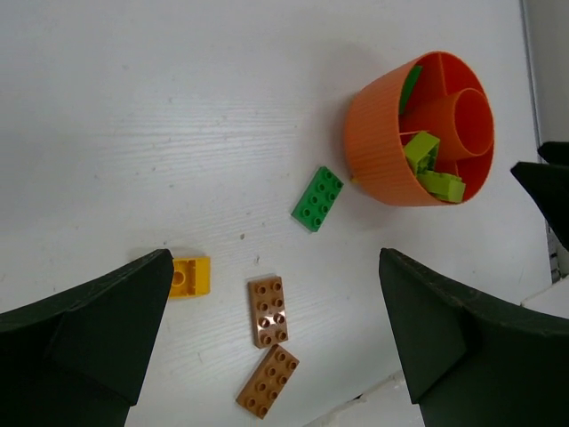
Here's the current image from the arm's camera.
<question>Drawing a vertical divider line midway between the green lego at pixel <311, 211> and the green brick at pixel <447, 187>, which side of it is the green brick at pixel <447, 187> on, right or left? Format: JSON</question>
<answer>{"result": "right"}</answer>
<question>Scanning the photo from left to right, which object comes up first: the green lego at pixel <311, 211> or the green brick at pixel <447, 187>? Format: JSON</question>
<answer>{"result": "the green lego"}</answer>
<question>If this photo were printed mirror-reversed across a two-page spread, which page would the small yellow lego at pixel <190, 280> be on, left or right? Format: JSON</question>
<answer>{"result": "right"}</answer>
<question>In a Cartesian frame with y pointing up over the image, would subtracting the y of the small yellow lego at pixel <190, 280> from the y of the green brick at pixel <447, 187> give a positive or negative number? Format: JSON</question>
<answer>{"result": "positive"}</answer>
